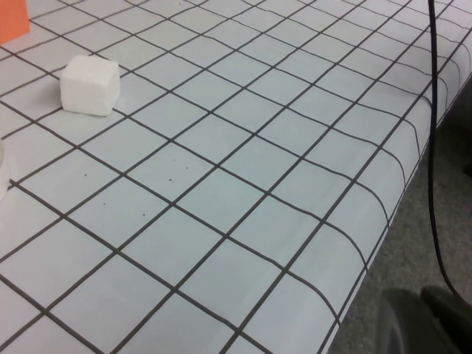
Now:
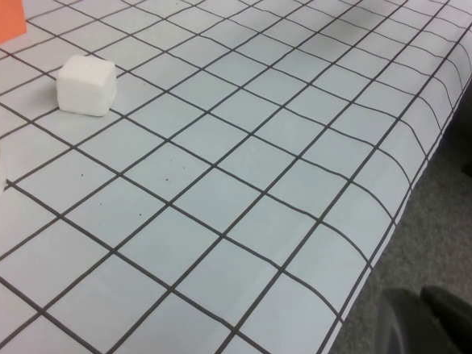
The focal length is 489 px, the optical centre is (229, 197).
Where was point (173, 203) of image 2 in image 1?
[177, 203]
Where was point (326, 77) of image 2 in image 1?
[329, 78]
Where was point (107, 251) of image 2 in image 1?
[111, 251]
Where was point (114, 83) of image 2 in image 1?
[118, 83]
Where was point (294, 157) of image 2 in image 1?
[297, 158]
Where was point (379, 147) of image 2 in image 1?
[383, 147]
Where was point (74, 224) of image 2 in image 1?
[77, 224]
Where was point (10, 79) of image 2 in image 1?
[14, 79]
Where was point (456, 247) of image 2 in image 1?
[458, 248]
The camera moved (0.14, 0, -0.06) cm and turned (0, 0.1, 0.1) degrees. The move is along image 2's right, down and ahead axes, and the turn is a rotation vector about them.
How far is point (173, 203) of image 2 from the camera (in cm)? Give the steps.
Match in image 1: (177, 203)
Lens distortion: small
With the camera's turn undone = (177, 203) rotated by (0, -0.1, -0.1) degrees = (176, 203)
Shift in x = 176 - 173 = 3 px, too small to triangulate
Depth ≈ 30.8 cm
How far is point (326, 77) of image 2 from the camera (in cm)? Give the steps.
Match in image 1: (329, 78)
Lens distortion: small
With the camera's turn undone = (329, 78) rotated by (0, -0.1, -0.1) degrees = (328, 78)
Shift in x = 328 - 326 = 2 px, too small to triangulate
Depth ≈ 45.5 cm
